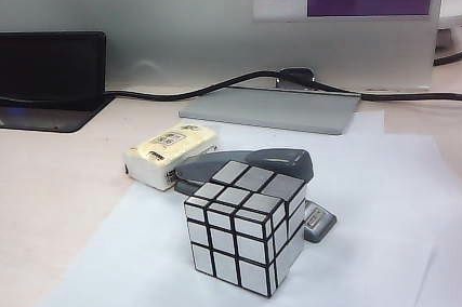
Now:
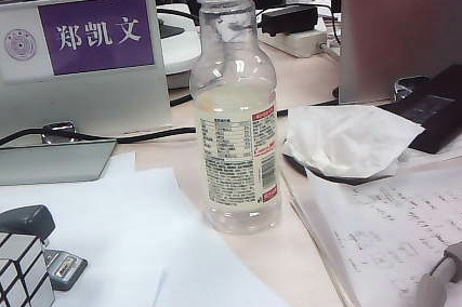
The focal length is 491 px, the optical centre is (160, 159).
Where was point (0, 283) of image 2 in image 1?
[272, 220]
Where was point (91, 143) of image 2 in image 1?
[332, 94]
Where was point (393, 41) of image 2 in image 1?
out of view
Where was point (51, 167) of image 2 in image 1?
[287, 113]
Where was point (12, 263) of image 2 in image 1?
[283, 202]
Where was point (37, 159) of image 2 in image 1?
[273, 103]
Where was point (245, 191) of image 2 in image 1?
out of view
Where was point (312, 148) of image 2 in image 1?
out of view
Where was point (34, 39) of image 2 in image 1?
out of view
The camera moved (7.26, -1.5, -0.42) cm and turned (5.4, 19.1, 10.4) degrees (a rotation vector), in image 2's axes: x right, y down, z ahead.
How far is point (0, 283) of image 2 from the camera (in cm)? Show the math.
In image 1: (272, 220)
Lens distortion: small
With the camera's turn undone = (272, 220) rotated by (-5.4, -19.1, -10.4) degrees = (121, 260)
Parallax in x = 121 - 0 = 121 px
Pixels from centre = 121 - 160 = -39 px
Depth = (focal length * move right - pixels from centre * move ahead) / parallax = (491 * 7.26 - (-39) * (-0.42)) / 121 = (3564.66 - 16.38) / 121 = 3548.28 / 121 = 29.3 cm
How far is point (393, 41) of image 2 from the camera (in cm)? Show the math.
In image 1: out of view, so can't triangulate
Depth by eye ≈ 57.8 cm
